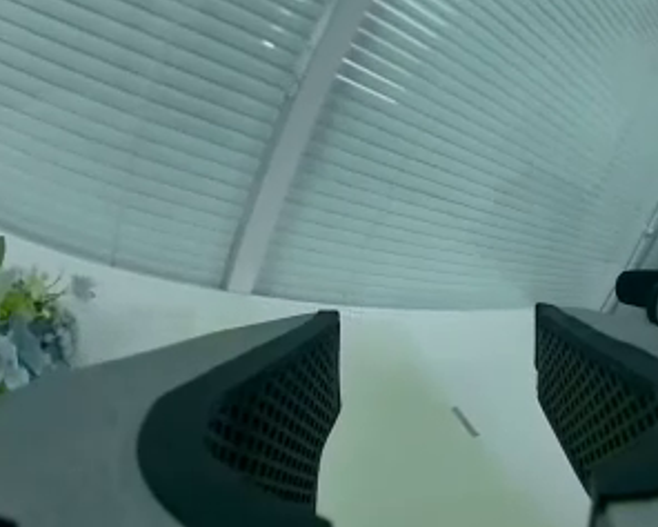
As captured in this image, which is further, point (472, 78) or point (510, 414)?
point (510, 414)

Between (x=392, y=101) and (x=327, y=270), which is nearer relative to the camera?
(x=392, y=101)

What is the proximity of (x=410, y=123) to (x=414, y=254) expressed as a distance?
0.228 metres

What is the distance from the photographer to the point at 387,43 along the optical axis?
1.145ft

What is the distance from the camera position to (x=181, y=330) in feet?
1.334

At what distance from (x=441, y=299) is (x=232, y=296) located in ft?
1.225

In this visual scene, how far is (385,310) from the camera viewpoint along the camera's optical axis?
23.57 inches

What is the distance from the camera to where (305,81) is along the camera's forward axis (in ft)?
1.172

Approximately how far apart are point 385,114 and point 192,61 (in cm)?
24.6

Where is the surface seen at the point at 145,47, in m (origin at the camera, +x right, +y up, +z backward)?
(-0.210, 0.207, -0.304)

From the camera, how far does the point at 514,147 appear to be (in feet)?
1.589

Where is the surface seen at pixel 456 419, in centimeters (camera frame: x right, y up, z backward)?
(15.7, -21.7, -44.0)

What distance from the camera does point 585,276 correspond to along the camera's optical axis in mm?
775

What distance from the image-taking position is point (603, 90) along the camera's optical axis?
0.452 meters

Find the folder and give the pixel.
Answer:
(425, 512)

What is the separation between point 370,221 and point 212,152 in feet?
0.788

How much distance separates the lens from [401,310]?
0.613 metres
